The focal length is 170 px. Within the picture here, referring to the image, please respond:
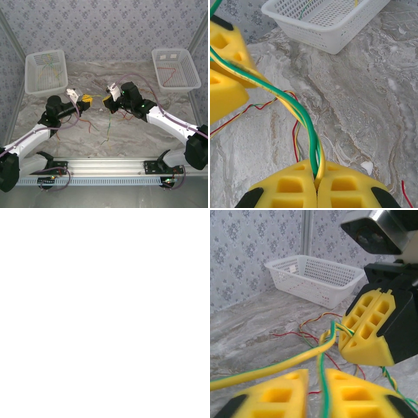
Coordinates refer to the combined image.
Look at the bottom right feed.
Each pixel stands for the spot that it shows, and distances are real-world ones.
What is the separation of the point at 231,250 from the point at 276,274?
0.552 ft

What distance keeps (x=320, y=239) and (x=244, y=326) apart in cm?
54.2

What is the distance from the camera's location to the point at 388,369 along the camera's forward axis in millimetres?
402

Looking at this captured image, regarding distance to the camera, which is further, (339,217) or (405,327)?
(339,217)

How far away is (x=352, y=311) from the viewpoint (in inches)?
6.16

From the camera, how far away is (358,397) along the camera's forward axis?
0.07 metres

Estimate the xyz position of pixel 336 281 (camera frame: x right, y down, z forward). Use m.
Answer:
(0.104, -0.147, 0.777)

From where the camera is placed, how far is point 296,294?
67.2 cm

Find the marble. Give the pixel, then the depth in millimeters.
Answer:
[225, 340], 439 millimeters

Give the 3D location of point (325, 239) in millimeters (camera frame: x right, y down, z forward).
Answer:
(55, -345, 782)

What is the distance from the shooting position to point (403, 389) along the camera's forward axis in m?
0.36

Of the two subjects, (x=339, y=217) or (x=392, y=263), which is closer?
(x=392, y=263)

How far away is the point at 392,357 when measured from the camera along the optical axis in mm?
132

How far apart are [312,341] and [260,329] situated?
0.515 feet

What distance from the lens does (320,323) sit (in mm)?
542

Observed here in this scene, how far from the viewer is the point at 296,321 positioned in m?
0.54

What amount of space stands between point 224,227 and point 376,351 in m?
0.56

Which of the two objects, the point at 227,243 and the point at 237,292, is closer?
the point at 227,243
